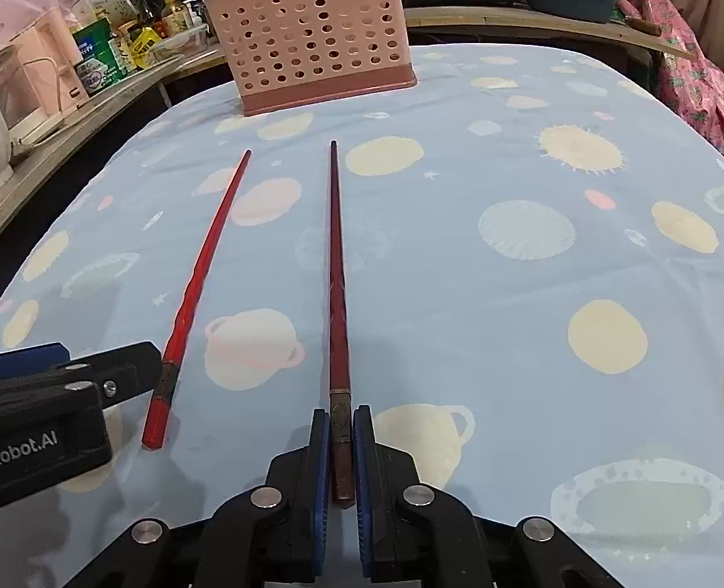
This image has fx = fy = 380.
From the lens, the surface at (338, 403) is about 13 cm away.
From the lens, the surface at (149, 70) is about 57 cm away.
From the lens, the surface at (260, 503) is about 7 cm away.
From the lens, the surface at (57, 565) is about 9 cm away.
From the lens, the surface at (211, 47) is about 73 cm away.
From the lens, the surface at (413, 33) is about 59 cm away.
